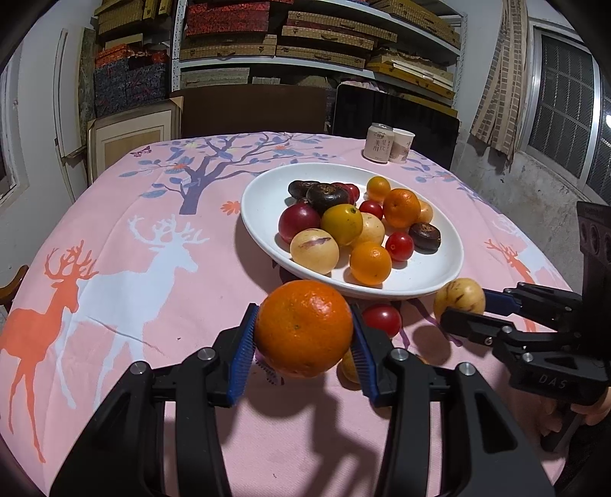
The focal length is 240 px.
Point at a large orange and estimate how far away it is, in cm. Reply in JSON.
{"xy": [304, 321], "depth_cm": 9.1}
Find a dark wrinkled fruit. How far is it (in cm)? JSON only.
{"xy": [298, 189], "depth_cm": 26.7}
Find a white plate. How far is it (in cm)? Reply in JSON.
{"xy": [266, 197], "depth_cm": 27.3}
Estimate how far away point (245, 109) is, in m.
1.099
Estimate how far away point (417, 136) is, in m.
1.296
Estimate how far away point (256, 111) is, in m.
1.120
